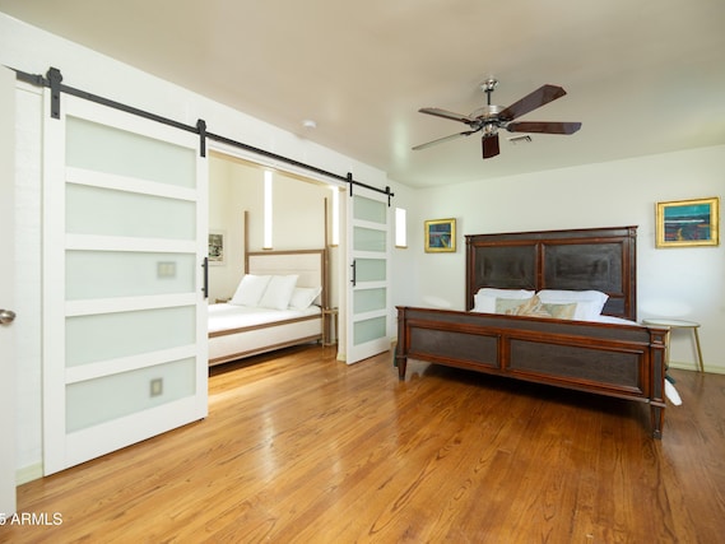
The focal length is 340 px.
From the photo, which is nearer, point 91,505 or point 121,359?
point 91,505

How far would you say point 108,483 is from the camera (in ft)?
6.30

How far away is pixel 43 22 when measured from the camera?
196 centimetres

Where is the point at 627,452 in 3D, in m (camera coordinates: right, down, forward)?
(1.68, 1.14, 2.06)

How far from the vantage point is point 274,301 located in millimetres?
5177

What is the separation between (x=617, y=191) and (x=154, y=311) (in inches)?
201

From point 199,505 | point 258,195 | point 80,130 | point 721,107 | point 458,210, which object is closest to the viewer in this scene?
point 199,505

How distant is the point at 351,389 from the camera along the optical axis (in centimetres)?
330

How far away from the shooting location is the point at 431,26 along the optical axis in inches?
73.3

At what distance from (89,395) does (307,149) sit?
9.03 ft

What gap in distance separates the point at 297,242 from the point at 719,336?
5.64 metres

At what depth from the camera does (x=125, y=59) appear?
2271 millimetres

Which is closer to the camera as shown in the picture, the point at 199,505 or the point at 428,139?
the point at 199,505

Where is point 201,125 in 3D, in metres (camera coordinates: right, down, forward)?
(-1.22, -1.12, 2.66)

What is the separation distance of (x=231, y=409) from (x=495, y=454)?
2.08m

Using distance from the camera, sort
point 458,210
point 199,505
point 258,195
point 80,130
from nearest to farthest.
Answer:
point 199,505 < point 80,130 < point 458,210 < point 258,195

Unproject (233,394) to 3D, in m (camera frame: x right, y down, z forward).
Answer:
(-1.19, 1.14, 3.23)

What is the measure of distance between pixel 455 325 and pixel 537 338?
0.74 metres

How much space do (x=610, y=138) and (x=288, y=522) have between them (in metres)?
4.27

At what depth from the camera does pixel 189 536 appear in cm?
151

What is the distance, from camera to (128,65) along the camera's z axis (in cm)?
233

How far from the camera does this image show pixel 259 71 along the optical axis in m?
2.38

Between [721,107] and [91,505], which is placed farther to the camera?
[721,107]
